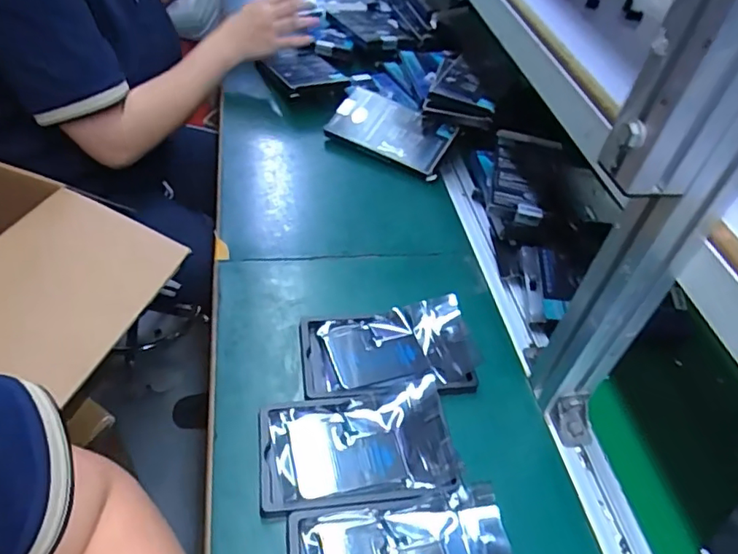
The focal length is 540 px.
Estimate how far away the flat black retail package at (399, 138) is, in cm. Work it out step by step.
Endpoints: (337, 107), (444, 153)
True size ≈ 16.5 cm
Size in the image = √((444 - 337)² + (153 - 107)²) = 116 px
Depth = focal length · true size / size in the image = 540 · 16.5 / 116 = 76.8 cm
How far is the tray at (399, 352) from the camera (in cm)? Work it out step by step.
Endpoints: (301, 356), (472, 342)
True size ≈ 16.4 cm
Size in the image = √((472 - 301)² + (356 - 342)²) = 172 px
Depth = focal length · true size / size in the image = 540 · 16.4 / 172 = 51.5 cm
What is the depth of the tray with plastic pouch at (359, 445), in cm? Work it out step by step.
Endpoints: (260, 472), (449, 431)
True size ≈ 16.0 cm
Size in the image = √((449 - 260)² + (472 - 431)²) = 193 px
Depth = focal length · true size / size in the image = 540 · 16.0 / 193 = 44.8 cm
